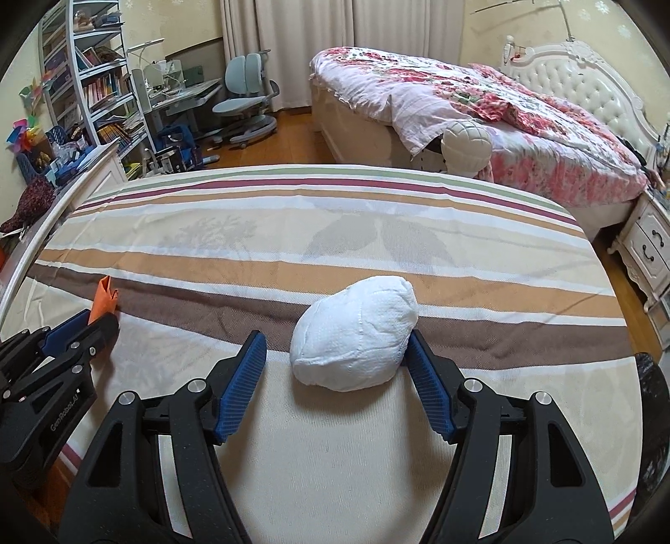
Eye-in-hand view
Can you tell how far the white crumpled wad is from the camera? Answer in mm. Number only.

95

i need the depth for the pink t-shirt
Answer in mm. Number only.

no pink t-shirt in view

